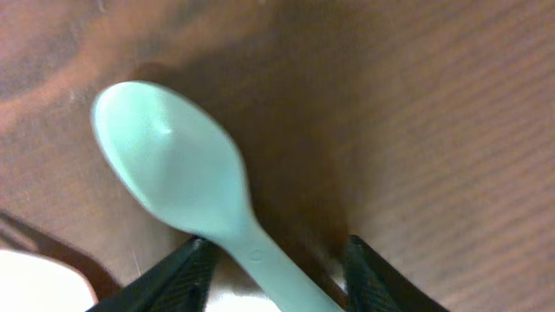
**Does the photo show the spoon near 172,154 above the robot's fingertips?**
Yes.

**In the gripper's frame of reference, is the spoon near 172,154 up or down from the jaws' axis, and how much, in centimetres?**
Move 3.5 cm up.

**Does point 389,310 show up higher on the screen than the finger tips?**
No.

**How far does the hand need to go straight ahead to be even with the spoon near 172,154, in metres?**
0.007 m from the fingertips.

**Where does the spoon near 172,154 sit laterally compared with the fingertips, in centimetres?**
Close to 3.2 cm to the left.

